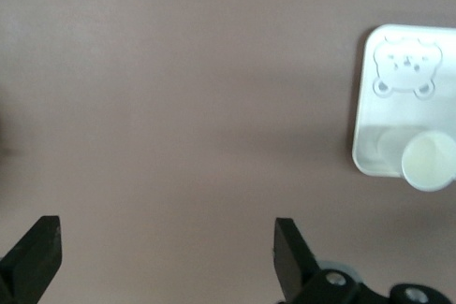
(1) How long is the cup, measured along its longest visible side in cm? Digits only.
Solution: 10.6
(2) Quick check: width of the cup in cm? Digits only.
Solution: 7.5
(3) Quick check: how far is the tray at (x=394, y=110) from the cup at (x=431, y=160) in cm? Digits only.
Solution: 9.8
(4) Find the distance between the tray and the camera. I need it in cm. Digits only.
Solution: 53.9
